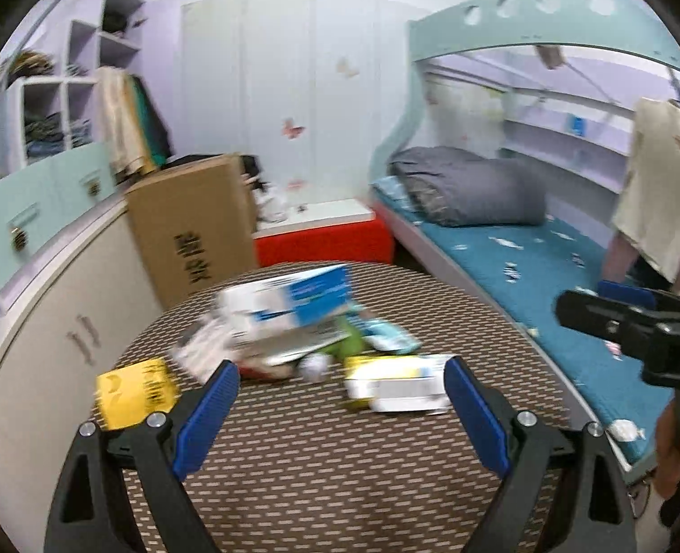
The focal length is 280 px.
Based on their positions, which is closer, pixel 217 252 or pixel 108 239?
pixel 108 239

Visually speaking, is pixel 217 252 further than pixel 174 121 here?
No

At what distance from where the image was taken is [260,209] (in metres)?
1.45

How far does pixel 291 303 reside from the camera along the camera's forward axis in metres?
0.24

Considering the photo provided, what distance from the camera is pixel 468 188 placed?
1233 millimetres

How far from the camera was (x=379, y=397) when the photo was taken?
9.01 inches

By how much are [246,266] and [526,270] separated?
3.834ft

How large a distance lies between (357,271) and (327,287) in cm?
20.5

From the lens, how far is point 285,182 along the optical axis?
162.9cm

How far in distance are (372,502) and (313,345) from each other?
0.17 m

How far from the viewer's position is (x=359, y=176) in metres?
1.73

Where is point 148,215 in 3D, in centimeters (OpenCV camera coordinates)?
(-71.6, -23.6, 83.1)

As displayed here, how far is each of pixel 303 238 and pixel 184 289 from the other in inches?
26.56

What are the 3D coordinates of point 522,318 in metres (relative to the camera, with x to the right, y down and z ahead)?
(0.577, 0.128, 0.726)

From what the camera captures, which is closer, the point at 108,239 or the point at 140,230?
the point at 108,239

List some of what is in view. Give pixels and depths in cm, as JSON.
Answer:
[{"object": "teal mattress", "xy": [539, 292], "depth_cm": 83.0}, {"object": "cardboard box", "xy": [189, 228], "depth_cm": 91.7}, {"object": "red storage box", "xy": [324, 242], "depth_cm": 150.8}, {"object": "yellow box", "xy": [134, 392], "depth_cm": 20.6}, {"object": "blue-and-white packet", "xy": [289, 305], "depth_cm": 23.9}, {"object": "flattened yellow-and-white carton", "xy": [396, 383], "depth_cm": 22.7}]

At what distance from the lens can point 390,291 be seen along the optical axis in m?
0.40

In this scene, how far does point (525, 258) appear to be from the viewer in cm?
104.0
